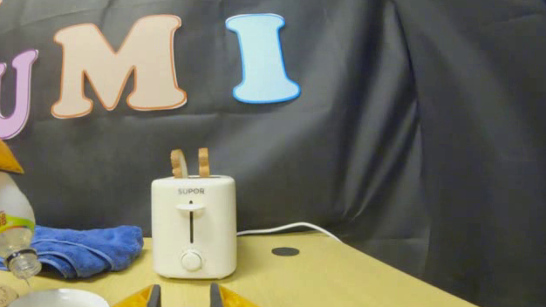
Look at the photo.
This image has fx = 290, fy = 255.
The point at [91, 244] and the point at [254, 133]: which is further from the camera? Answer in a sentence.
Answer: Of the point at [91, 244] and the point at [254, 133], the one farther from the camera is the point at [254, 133].
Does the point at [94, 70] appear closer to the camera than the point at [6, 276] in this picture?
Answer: no
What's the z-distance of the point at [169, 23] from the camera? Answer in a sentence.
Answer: Looking through the camera, the point at [169, 23] is about 0.722 metres away.
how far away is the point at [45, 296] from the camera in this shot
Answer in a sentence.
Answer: Relative to the camera, the point at [45, 296] sits at a depth of 0.169 metres.
